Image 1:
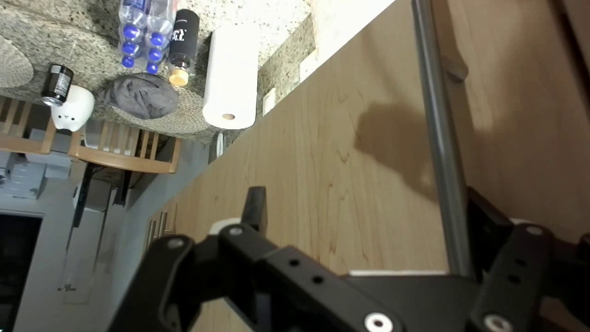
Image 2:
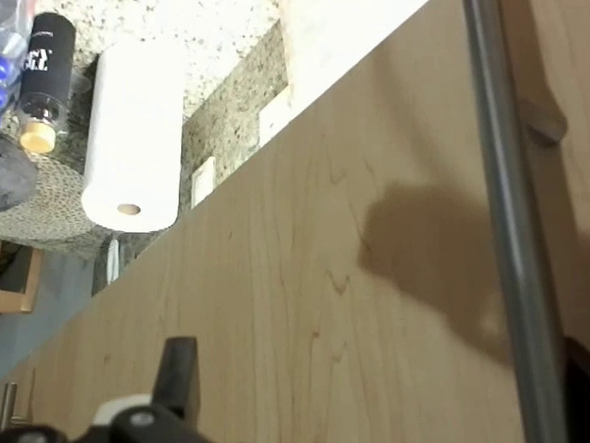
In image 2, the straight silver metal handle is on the right.
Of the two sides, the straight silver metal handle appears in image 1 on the right.
